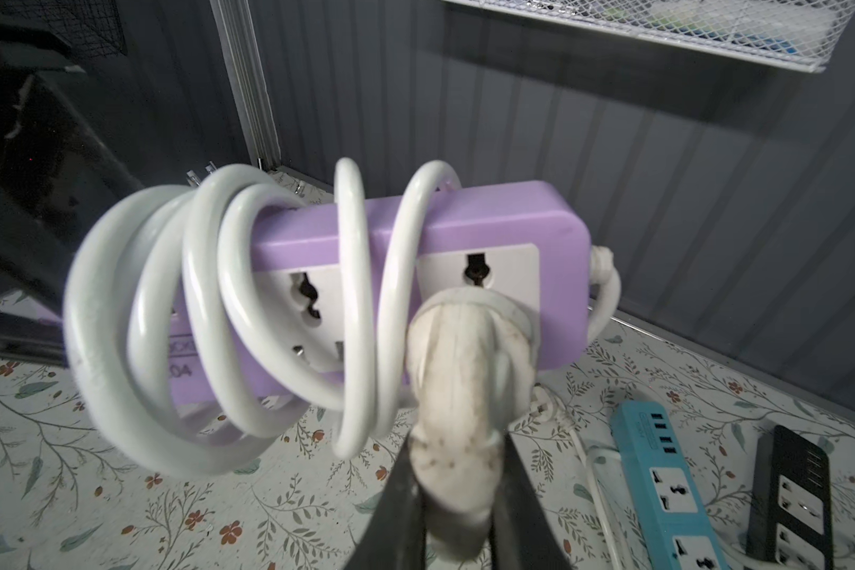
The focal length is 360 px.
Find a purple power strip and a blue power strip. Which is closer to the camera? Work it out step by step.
Purple power strip: at (480, 217), depth ≈ 9.1 cm
Blue power strip: at (681, 542), depth ≈ 30.2 cm
Comparison: 9.1 < 30.2
Answer: purple power strip
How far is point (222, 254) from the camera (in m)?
0.09
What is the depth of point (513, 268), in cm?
9.3
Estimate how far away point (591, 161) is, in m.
0.48
